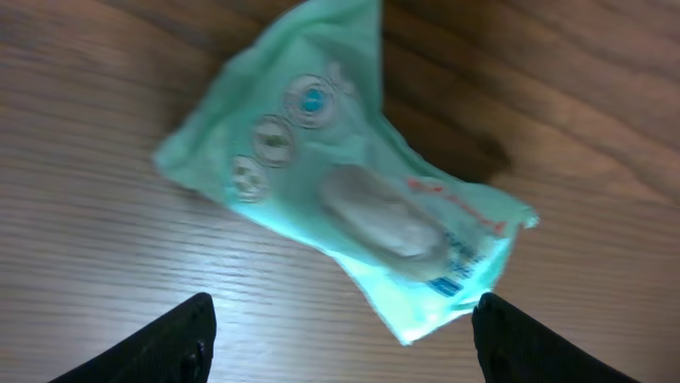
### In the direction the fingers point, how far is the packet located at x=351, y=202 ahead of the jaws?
The packet located at x=351, y=202 lies ahead of the gripper tips, along the gripper axis, by 2.0 centimeters.

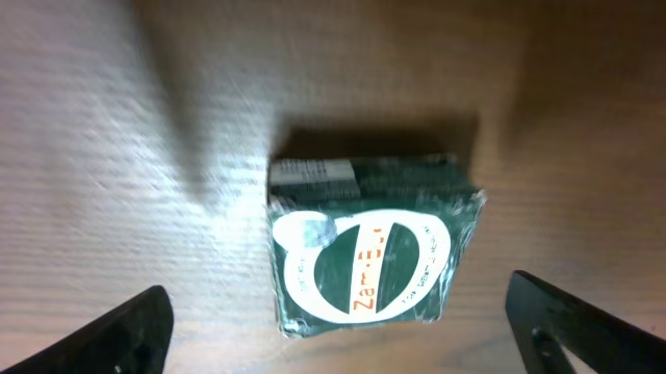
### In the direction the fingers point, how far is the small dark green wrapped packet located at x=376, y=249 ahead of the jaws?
The small dark green wrapped packet located at x=376, y=249 lies ahead of the gripper tips, along the gripper axis, by 1.6 centimeters.

